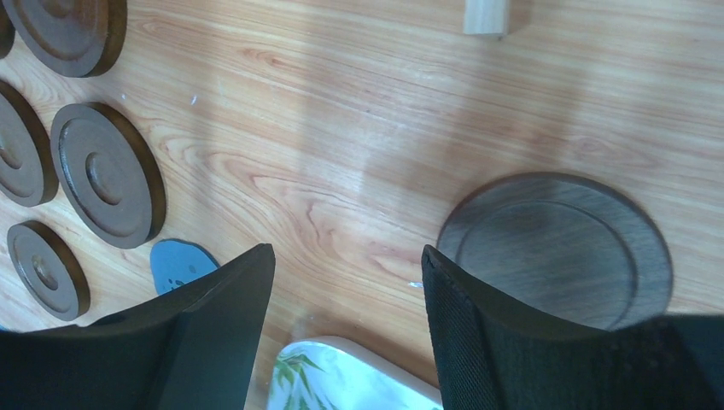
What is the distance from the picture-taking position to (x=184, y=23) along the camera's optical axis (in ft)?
0.649

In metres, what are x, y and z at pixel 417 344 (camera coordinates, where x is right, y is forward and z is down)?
(0.032, 0.204, 0.079)

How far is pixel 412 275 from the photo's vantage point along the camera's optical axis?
190 millimetres

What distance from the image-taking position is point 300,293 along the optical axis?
0.757ft

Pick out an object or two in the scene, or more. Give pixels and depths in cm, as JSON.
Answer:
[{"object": "dark coaster", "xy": [555, 248], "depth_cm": 15.0}, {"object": "grey-blue coaster", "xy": [178, 260], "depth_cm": 27.3}]

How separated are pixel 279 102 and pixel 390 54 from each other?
2.54 inches

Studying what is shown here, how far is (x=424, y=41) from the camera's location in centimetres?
14.9

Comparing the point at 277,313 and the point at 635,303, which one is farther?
the point at 277,313

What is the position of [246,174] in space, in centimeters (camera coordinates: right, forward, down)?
(-6.6, 21.6, -1.7)

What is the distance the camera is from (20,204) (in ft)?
1.182

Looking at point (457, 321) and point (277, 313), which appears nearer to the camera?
point (457, 321)

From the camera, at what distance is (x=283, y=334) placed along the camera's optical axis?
25.2 centimetres

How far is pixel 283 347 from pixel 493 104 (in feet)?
0.682

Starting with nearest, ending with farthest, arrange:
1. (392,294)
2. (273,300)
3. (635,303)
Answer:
(635,303) → (392,294) → (273,300)

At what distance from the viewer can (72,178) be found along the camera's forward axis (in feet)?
0.937

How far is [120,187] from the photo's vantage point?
10.42 inches

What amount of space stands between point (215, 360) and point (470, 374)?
0.198ft

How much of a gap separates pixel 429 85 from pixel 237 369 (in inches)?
4.98
